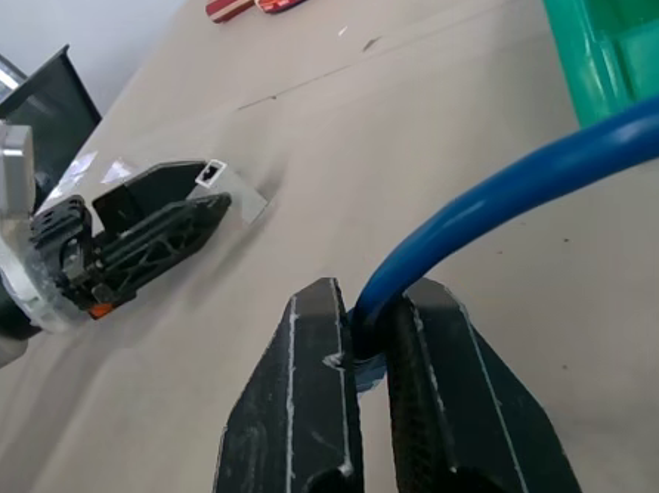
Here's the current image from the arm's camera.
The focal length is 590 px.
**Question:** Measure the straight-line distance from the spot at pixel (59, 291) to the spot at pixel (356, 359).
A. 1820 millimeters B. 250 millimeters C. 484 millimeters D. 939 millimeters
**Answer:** B

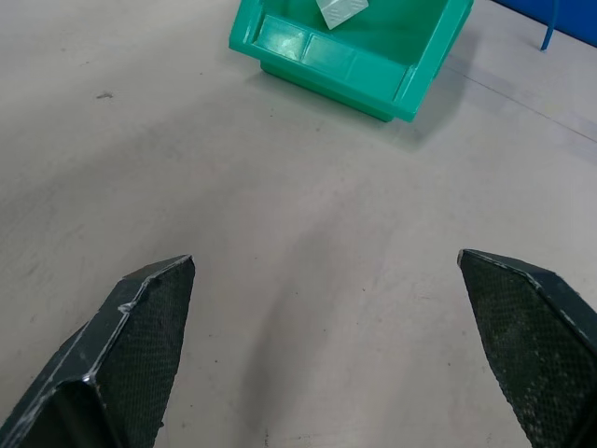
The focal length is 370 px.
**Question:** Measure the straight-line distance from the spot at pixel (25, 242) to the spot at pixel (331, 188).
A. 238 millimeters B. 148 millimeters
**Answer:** B

